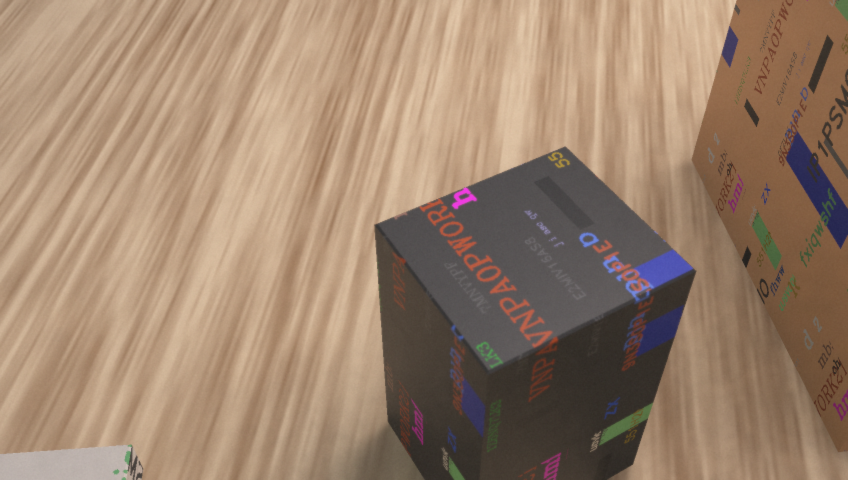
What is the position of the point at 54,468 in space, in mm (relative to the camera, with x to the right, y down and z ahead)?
(-139, 86, 334)

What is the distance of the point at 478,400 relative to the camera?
259mm

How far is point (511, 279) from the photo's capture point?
0.267 meters

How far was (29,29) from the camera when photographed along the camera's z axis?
570 millimetres

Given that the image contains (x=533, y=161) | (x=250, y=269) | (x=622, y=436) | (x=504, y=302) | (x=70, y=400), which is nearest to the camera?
(x=504, y=302)

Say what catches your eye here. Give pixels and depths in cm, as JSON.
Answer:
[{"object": "box", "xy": [526, 325], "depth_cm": 25.5}]

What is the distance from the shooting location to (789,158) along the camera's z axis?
0.374m

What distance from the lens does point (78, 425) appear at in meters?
0.370

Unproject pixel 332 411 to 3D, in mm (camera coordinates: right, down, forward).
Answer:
(-38, 72, 374)

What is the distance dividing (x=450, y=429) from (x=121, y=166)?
27.2 cm

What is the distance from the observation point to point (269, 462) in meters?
0.358

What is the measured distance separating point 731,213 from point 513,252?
0.203 metres

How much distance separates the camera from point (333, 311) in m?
0.411

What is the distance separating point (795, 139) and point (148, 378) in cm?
29.1

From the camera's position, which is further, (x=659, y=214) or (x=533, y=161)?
(x=659, y=214)

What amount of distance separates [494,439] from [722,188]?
22.9 centimetres

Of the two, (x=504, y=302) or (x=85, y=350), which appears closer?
(x=504, y=302)

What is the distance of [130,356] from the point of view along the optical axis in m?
0.394
